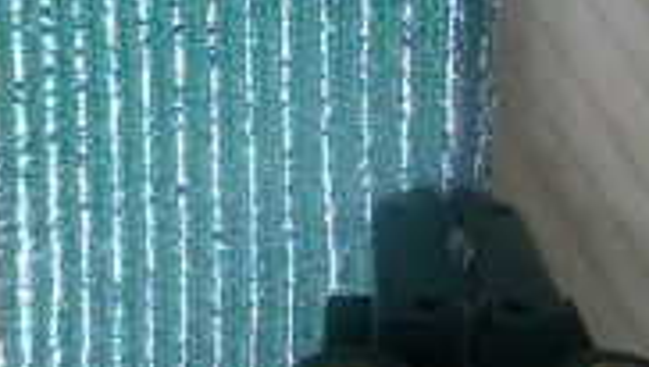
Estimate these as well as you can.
In the real scene, pixel (262, 112) and pixel (618, 12) are separated by 6.1 cm, point to point.
Pixel (518, 58) appears at a camera distance of 12.5 cm.
The camera sees pixel (461, 147) at a depth of 11.6 cm.
As the crow flies, pixel (461, 147) to pixel (80, 172) is 6.2 cm.
The Euclidean distance from pixel (515, 340) to pixel (208, 215) measures 6.3 cm.
